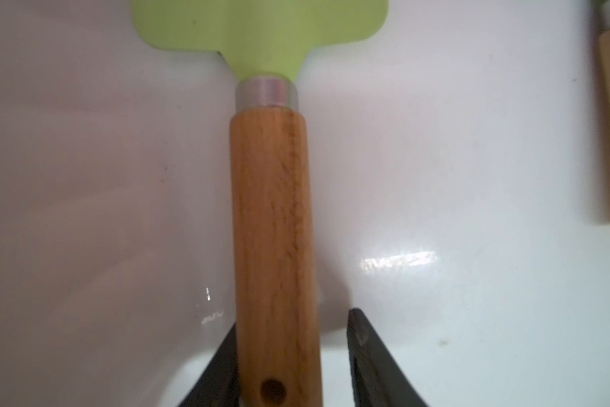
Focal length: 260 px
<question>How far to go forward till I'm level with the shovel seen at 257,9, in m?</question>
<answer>Roughly 0.022 metres.</answer>
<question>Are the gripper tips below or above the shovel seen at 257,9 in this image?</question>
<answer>Below.</answer>
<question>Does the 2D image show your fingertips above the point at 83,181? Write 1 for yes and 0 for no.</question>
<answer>0.</answer>
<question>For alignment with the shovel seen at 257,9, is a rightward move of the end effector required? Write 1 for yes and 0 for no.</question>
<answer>0</answer>
